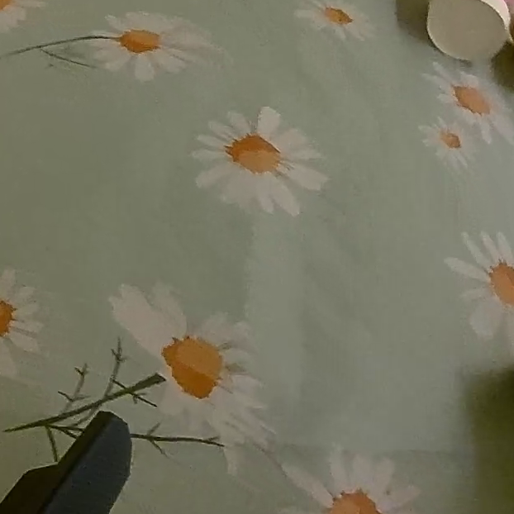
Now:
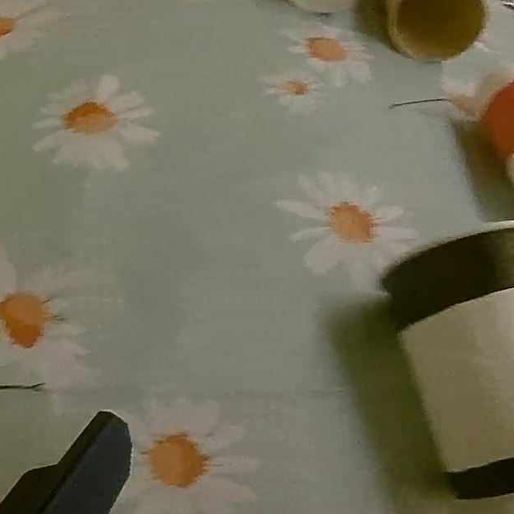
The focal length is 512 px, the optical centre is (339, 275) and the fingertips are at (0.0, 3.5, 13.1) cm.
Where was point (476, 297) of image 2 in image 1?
out of view
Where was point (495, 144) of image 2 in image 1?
out of view
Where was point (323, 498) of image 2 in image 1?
out of view
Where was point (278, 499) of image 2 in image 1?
out of view
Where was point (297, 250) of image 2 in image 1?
[463, 311]
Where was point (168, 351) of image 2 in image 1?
[345, 409]
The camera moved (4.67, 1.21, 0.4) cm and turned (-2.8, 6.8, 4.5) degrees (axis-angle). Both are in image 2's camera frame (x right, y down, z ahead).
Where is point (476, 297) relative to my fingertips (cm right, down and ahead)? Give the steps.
Same point in image 1: out of view, so can't triangulate
Depth ≈ 17.2 cm
Right of the camera = (x − centre x) × depth ÷ focal length = (476 − 339) × 17.2 ÷ 512 = 4.6 cm
Down from the camera = (y − centre y) × depth ÷ focal length = (297 − 275) × 17.2 ÷ 512 = 0.7 cm
Offset = (right, down, depth) − fingertips = (4.6, 0.7, 17.2) − (0.0, 3.5, 13.1) = (4.6, -2.8, 4.1) cm
Between the fingers? no
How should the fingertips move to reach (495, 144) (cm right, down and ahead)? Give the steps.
Same point in image 1: out of view, so can't triangulate
Depth ≈ 30.1 cm
Right of the camera ≈ 9.7 cm
Down from the camera ≈ -8.1 cm
Offset = (right, down, depth) − fingertips = (9.7, -8.1, 30.1) − (0.0, 3.5, 13.1) = (9.7, -11.6, 17.0) cm
Between the fingers? no
